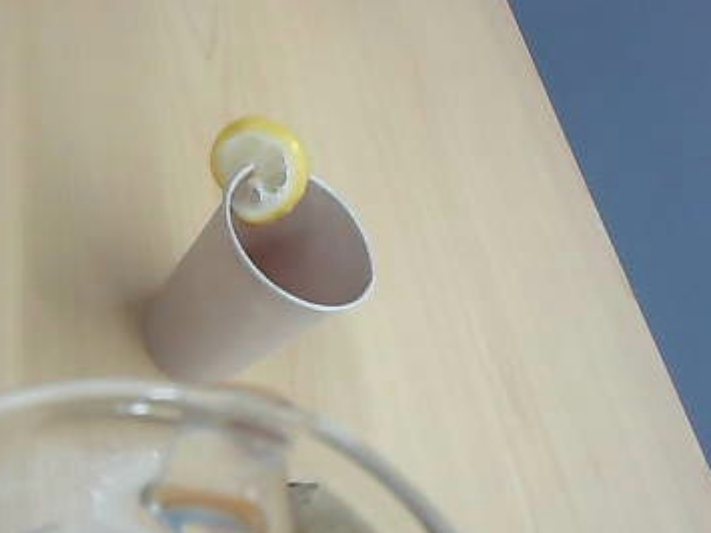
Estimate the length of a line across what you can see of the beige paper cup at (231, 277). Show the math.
True size: about 10.7 cm
Edge pixels: (144, 328), (349, 210)
Size in the image = sqrt((349 - 144)^2 + (328 - 210)^2) = 237 px
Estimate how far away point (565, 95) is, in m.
2.239
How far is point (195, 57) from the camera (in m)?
0.561
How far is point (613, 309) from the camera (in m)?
0.692
